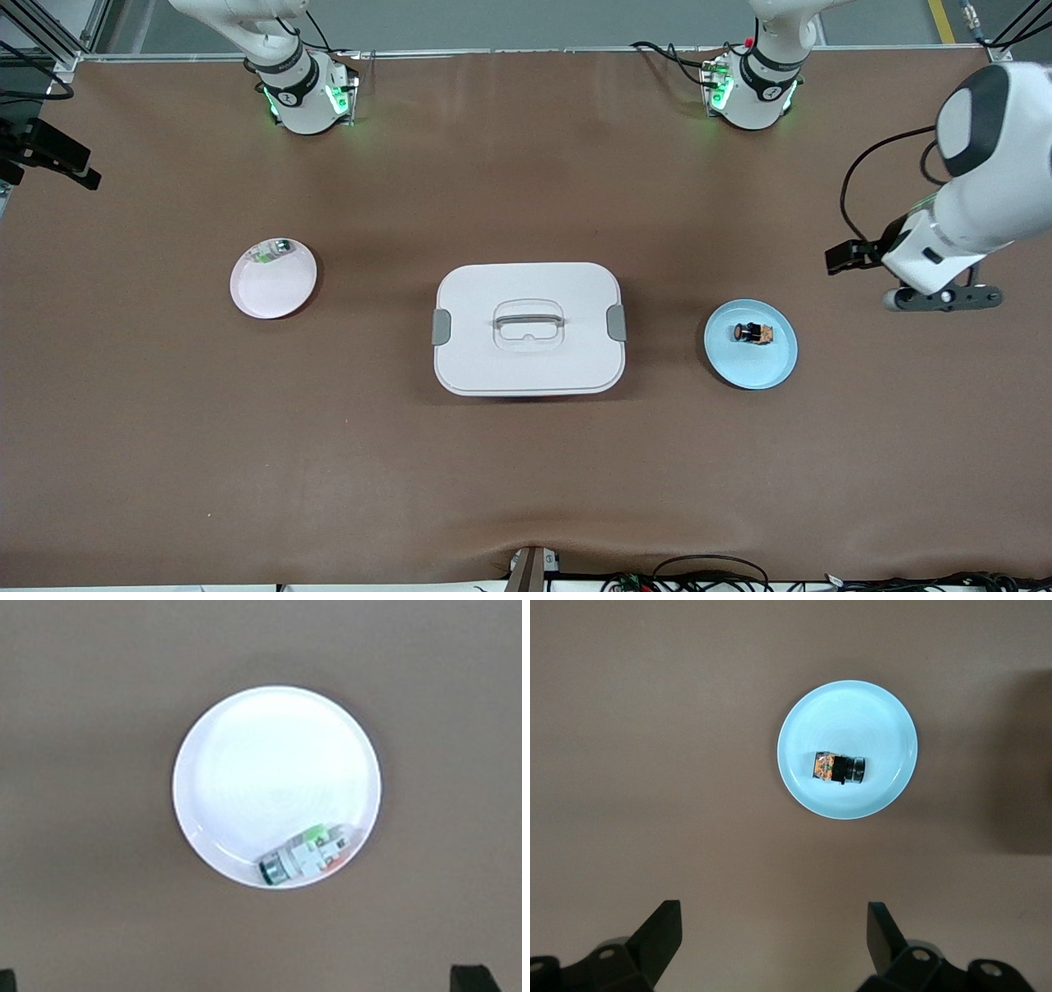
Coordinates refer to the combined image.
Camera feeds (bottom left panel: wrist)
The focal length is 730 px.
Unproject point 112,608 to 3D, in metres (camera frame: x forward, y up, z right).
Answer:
(0.634, 0.165, -0.131)

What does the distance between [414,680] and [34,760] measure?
35.0cm

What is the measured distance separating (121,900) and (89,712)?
0.584 ft

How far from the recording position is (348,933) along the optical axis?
703 millimetres

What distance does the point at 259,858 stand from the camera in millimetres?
680

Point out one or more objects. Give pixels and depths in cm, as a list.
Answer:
- pink plate [279, 769]: 66.2 cm

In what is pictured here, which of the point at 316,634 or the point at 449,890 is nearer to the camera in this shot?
the point at 316,634

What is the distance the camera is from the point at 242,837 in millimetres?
678

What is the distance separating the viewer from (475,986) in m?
0.139

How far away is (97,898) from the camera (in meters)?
0.702

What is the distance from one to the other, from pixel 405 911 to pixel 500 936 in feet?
0.306

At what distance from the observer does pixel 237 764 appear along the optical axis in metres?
0.662

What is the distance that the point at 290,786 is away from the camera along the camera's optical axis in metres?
0.666

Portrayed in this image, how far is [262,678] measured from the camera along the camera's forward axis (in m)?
0.646

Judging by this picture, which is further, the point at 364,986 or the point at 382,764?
the point at 364,986

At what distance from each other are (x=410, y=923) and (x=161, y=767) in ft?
0.898

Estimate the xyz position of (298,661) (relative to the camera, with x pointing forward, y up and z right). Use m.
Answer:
(0.640, 0.119, 0.033)
